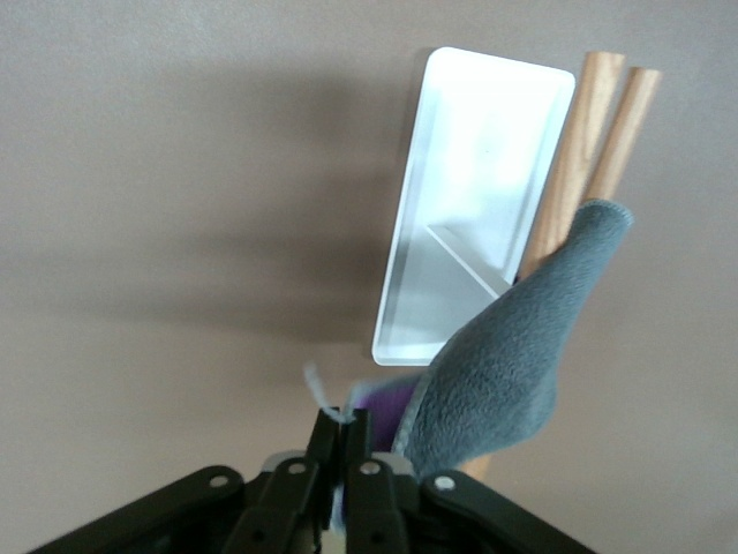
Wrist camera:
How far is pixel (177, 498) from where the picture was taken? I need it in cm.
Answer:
10.2 centimetres
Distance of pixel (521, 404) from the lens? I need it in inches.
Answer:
6.8 inches
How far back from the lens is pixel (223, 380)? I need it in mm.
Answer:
347 millimetres
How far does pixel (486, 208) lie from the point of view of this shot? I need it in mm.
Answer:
328 millimetres
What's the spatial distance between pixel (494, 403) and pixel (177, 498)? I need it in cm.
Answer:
11.2 centimetres
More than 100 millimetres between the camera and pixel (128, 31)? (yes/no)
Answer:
yes
